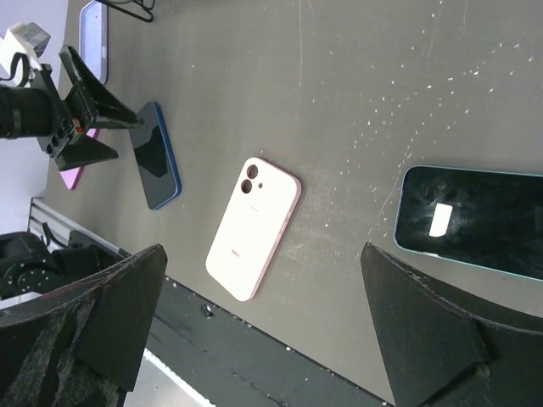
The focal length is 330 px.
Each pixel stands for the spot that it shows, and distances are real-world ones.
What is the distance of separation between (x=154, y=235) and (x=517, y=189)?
1.390ft

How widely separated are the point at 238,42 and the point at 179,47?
110 millimetres

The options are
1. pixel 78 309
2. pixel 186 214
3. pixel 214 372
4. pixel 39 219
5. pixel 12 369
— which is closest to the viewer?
pixel 12 369

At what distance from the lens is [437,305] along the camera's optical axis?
0.273 ft

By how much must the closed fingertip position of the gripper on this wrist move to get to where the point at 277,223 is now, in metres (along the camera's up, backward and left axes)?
(0.003, -0.193, -0.010)

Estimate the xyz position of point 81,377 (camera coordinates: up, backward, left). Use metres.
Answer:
(-0.044, -0.084, 0.049)

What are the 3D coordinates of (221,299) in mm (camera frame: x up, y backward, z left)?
(-112, -400, 60)

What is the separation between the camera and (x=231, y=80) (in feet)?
1.304

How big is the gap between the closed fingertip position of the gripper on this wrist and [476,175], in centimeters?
18.9

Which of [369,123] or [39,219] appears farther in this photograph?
[39,219]

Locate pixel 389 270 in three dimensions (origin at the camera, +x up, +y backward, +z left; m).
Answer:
(-0.022, -0.115, -0.041)

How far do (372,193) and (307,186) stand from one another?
67 mm

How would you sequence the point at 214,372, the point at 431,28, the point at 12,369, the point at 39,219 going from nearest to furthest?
the point at 12,369, the point at 431,28, the point at 214,372, the point at 39,219

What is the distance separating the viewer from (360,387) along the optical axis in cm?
29.9

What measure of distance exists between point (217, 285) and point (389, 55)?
1.005ft

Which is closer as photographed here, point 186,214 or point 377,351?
point 377,351

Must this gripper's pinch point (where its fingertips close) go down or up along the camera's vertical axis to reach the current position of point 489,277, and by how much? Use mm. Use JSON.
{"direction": "down", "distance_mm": 33}

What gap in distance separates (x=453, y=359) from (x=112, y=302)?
94 millimetres

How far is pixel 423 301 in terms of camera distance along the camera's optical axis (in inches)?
3.54

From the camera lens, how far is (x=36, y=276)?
1.464ft

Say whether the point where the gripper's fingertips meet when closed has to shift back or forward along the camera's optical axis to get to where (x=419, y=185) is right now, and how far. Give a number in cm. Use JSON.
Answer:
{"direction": "forward", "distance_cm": 12.0}

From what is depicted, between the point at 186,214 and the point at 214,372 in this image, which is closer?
the point at 214,372

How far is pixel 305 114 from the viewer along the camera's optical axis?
338mm

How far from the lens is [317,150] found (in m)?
0.329

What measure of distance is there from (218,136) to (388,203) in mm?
220

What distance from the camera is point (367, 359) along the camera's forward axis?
296 mm

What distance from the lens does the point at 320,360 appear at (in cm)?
32.4
